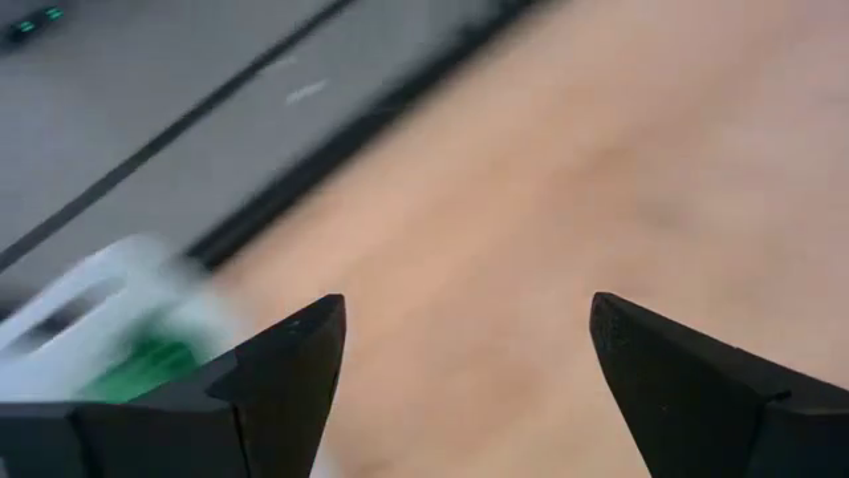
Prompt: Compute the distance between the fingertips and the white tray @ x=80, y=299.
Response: The distance separating the white tray @ x=80, y=299 from the fingertips is 271 millimetres.

